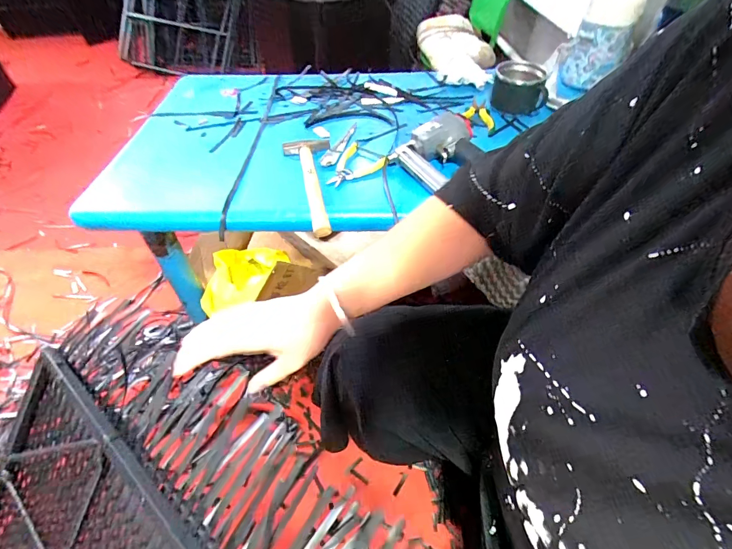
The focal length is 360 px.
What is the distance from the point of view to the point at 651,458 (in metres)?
0.171

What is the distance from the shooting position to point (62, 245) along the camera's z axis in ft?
4.322

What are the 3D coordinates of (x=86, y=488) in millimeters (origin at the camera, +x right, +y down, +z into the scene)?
(-366, 280, 471)

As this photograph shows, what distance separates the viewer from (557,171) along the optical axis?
0.913ft

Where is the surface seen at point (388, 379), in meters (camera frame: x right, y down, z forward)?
(0.027, 0.129, 0.440)

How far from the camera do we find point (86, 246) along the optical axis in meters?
1.312

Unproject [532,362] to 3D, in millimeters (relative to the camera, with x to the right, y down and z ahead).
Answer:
(113, 59, 244)

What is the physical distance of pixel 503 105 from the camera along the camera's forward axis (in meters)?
0.793

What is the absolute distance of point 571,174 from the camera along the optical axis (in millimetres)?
268

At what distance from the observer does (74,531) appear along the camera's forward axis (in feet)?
1.542

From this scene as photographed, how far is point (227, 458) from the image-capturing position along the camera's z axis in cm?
43.1

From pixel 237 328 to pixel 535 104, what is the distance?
2.572ft

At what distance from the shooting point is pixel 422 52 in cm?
159.2

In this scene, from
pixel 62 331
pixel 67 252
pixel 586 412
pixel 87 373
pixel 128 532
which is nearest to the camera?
pixel 586 412

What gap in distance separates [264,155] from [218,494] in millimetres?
626

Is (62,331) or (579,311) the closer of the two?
(579,311)

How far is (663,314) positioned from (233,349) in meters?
0.326

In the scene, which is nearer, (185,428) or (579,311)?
(579,311)

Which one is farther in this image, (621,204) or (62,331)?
(62,331)

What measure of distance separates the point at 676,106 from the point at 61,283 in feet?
5.116

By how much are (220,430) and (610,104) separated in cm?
50.5

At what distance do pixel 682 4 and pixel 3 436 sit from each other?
160.8 centimetres

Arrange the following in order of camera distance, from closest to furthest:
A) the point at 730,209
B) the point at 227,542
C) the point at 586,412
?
the point at 730,209, the point at 586,412, the point at 227,542
